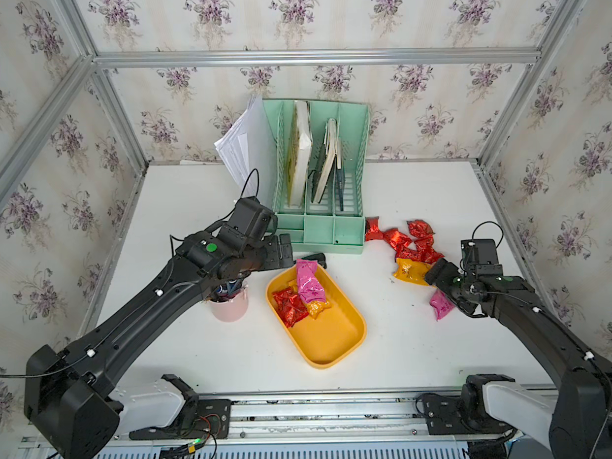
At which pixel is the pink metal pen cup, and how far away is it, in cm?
(229, 308), 88.3 cm
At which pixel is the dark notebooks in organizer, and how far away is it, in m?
(329, 160), 0.978 m
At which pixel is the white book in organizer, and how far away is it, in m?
(301, 138), 0.909 m
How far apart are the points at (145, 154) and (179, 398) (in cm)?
85.5
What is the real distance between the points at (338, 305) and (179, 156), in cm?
75.1
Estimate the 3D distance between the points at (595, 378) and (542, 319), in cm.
10.4
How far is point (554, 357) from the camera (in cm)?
48.0
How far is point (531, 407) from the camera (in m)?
0.531
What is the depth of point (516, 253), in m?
1.034
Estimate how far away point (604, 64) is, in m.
0.809
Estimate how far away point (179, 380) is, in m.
0.688
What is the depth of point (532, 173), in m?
1.051
